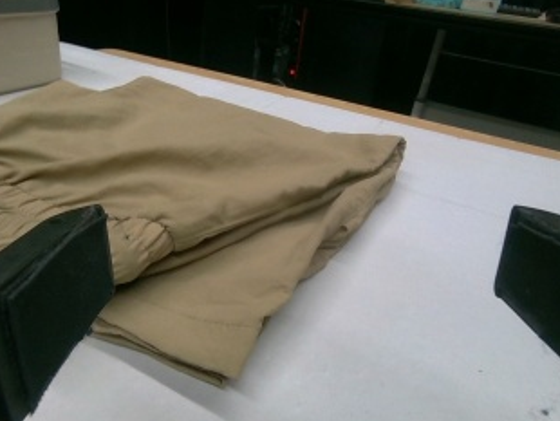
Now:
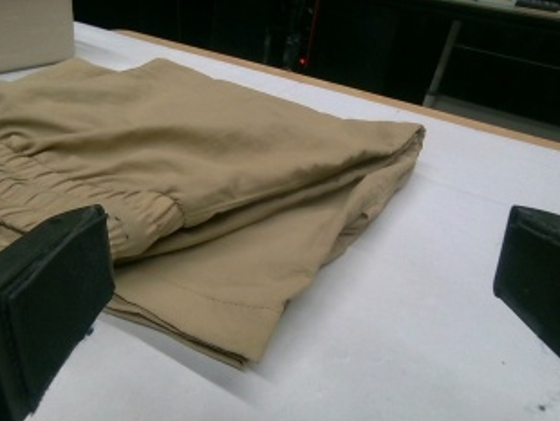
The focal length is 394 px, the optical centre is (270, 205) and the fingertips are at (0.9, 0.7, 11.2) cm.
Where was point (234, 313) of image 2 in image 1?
[214, 331]
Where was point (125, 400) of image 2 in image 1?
out of view
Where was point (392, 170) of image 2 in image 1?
[372, 182]
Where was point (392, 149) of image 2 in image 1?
[375, 165]
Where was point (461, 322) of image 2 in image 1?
[442, 332]
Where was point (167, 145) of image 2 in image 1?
[152, 168]
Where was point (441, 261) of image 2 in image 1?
[422, 270]
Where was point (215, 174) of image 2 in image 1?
[203, 199]
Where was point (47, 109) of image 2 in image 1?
[32, 132]
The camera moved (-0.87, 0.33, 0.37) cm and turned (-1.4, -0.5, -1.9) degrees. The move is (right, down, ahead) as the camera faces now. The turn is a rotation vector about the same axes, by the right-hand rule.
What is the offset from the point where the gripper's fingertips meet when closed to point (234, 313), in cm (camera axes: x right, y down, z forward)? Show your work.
Same point in image 1: (214, 331)
Lens distortion: small
Corrected for the turn = (214, 331) rotated by (1.4, 0.5, 1.9) degrees = (214, 318)
Parallax in x = 214 − 234 = -20 px
Pixels from centre = 214 − 270 = -56 px
Depth = (focal length × move right − pixels from centre × move ahead) ÷ parallax = (394 × (-0.87) − (-56) × 0.37) ÷ (-20) = (-342.78 − (-20.72)) ÷ (-20) = -322.06 ÷ (-20) = 16.1 cm
Right of the camera = (x − centre x) × depth ÷ focal length = (234 − 270) × 16.1 ÷ 394 = -1.5 cm
Down from the camera = (y − centre y) × depth ÷ focal length = (313 − 205) × 16.1 ÷ 394 = 4.4 cm
Offset = (right, down, depth) − fingertips = (-1.5, 4.4, 16.1) − (0.9, 0.7, 11.2) = (-2.4, 3.7, 4.9) cm
Is that point where the fingertips would close? no
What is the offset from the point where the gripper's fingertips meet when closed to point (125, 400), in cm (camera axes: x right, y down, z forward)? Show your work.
Same point in image 1: out of view, so can't triangulate
Estimated depth ≈ 13.4 cm
Right of the camera = (x − centre x) × depth ÷ focal length = (125 − 270) × 13.4 ÷ 394 = -4.9 cm
Down from the camera = (y − centre y) × depth ÷ focal length = (400 − 205) × 13.4 ÷ 394 = 6.6 cm
Offset = (right, down, depth) − fingertips = (-4.9, 6.6, 13.4) − (0.9, 0.7, 11.2) = (-5.8, 5.9, 2.2) cm
Is that point where the fingertips would close? no
